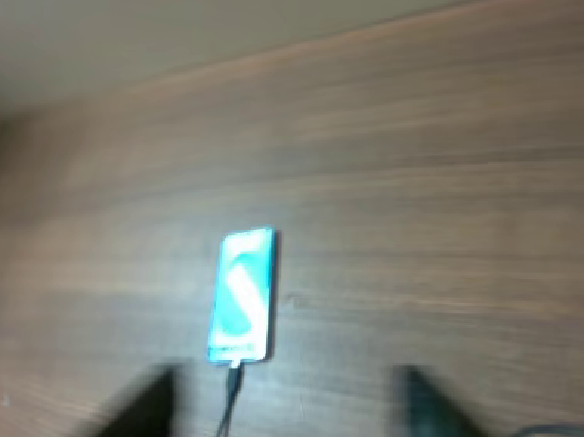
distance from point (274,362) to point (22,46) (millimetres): 694
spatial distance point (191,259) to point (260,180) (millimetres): 127
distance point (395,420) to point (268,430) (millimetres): 119
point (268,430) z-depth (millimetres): 441
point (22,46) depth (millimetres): 798
